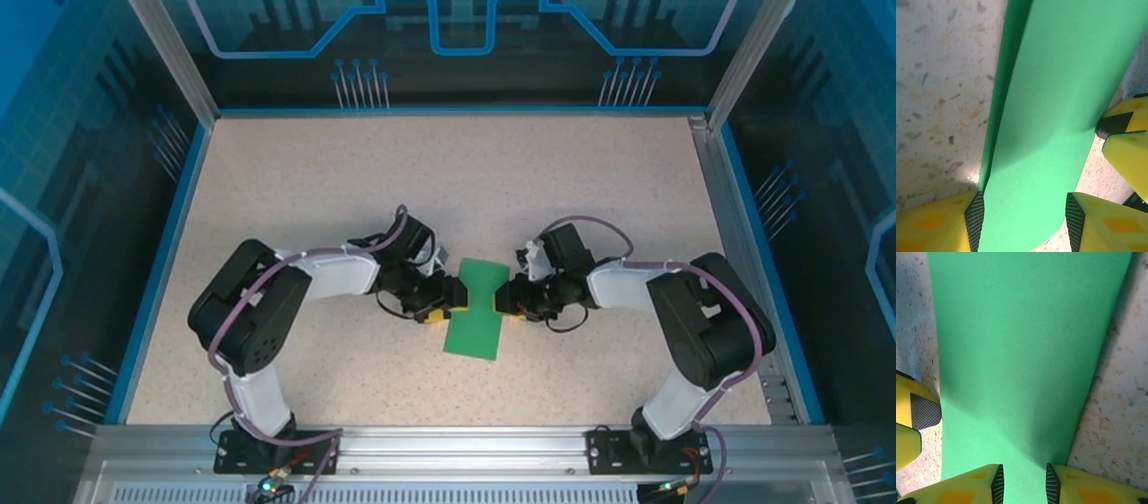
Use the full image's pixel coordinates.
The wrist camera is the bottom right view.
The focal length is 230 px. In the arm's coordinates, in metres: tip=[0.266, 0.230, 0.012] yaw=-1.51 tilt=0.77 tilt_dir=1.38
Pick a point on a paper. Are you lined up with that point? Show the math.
Paper: at (1021, 355)
Spot straight below the gripper: (1037, 467)
Gap right in the image: about -0.006 m
Gap up in the image: about 0.048 m
Image right, in the arm's axes = (cos(yaw), sin(yaw)) = (cos(-1.51), sin(-1.51)) = (0.061, -0.998)
Image up, in the arm's axes = (-sin(yaw), cos(yaw)) = (0.998, 0.061)
Move = gap right * image right + gap up * image up = -0.006 * (0.061, -0.998) + 0.048 * (0.998, 0.061) = (0.048, 0.009) m
Target = tip + move = (0.266, 0.230) + (0.048, 0.009) = (0.314, 0.239) m
Distance to move = sqrt(0.048^2 + 0.009^2) = 0.049 m
Lined up (within 0.02 m)? 0.049 >= 0.02, so no
